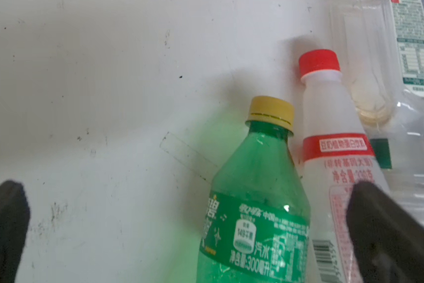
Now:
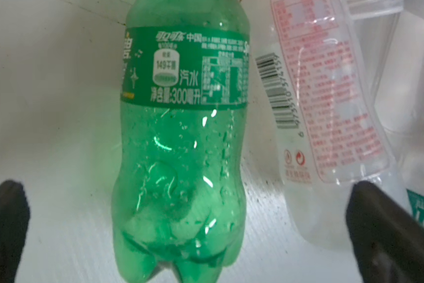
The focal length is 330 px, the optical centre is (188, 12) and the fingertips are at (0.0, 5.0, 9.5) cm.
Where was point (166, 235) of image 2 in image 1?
out of view
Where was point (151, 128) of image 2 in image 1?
[216, 281]
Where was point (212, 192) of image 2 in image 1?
out of view
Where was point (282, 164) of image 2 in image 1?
out of view
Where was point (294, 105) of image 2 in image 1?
out of view
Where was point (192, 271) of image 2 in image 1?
out of view
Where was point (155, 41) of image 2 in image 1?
[238, 211]
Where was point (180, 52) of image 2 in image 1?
[257, 226]
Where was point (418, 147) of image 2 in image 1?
out of view
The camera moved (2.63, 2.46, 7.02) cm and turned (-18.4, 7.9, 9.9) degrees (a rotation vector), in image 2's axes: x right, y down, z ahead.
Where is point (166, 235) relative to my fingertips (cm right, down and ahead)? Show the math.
Match in image 1: out of view, so can't triangulate
Estimated depth ~ 12.9 cm
Right of the camera ~ -0.8 cm
Down from the camera ~ 8.2 cm
Offset = (right, down, depth) - fingertips = (-0.8, 8.2, 12.9) - (0.0, 5.0, 9.5) = (-0.8, 3.2, 3.4) cm
Between the fingers? no
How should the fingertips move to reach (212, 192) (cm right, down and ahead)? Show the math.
Match in image 1: out of view, so can't triangulate
Estimated depth ~ 13.3 cm
Right of the camera ~ 1.0 cm
Down from the camera ~ 6.8 cm
Offset = (right, down, depth) - fingertips = (1.0, 6.8, 13.3) - (0.0, 5.0, 9.5) = (1.0, 1.8, 3.8) cm
Between the fingers? no
